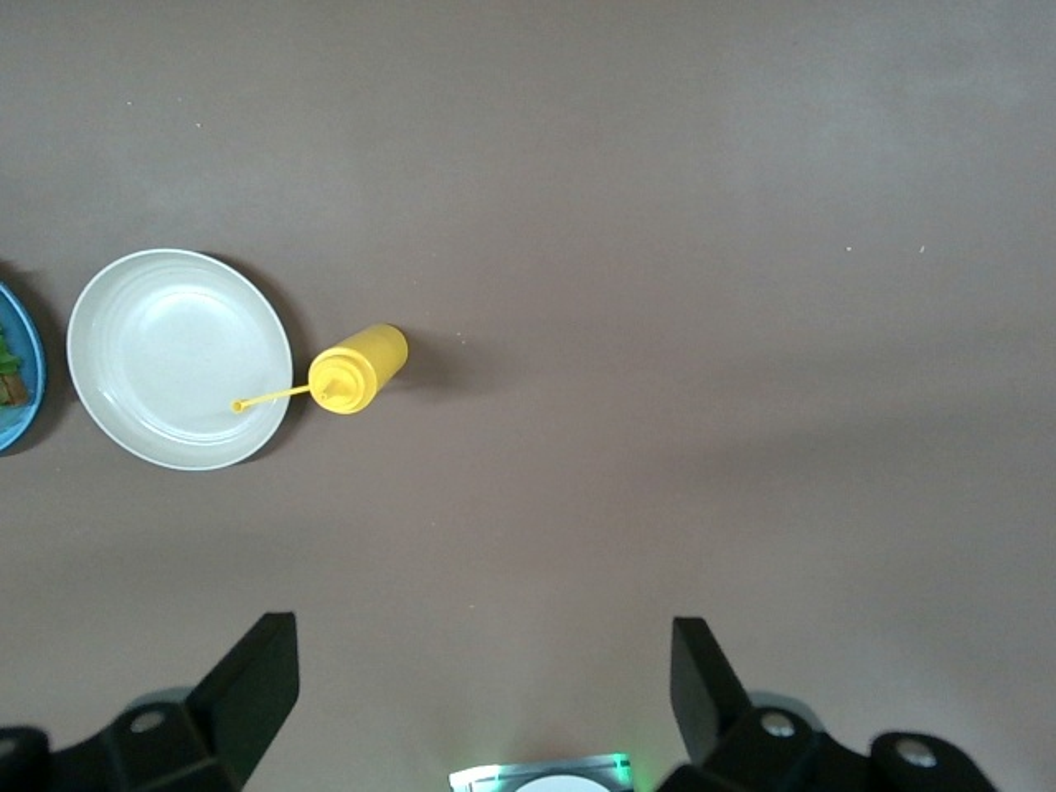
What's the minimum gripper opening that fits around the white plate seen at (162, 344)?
0.196 m
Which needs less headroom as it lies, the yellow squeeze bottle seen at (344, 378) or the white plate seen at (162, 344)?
The white plate
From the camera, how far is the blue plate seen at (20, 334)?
0.566 m
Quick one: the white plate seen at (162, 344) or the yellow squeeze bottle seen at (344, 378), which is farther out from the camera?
The white plate
